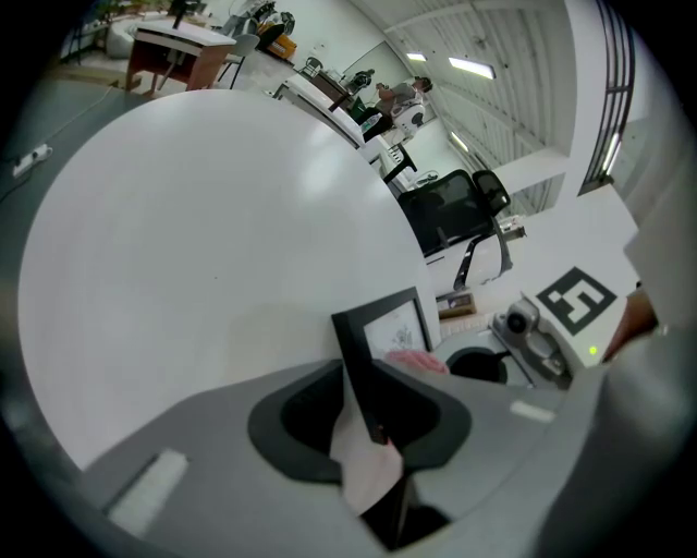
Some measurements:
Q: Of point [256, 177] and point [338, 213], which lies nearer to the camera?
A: point [256, 177]
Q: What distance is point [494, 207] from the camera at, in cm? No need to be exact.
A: 89
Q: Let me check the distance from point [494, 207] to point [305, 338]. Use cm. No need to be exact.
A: 141
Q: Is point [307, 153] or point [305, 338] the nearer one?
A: point [305, 338]
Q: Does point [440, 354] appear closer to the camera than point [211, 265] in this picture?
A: no
